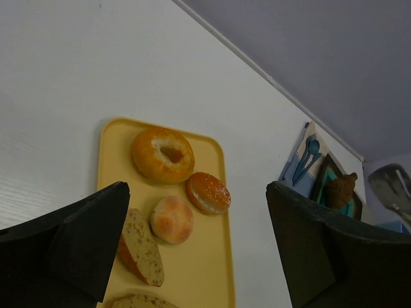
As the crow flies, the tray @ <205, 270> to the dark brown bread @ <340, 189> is 40.8 cm.
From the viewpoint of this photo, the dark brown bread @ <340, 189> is 61.0 cm away.
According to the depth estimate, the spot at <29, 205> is 27.5 cm from the camera.
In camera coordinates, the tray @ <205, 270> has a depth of 38.8 cm.
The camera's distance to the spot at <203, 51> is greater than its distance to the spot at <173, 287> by 18.3 cm.
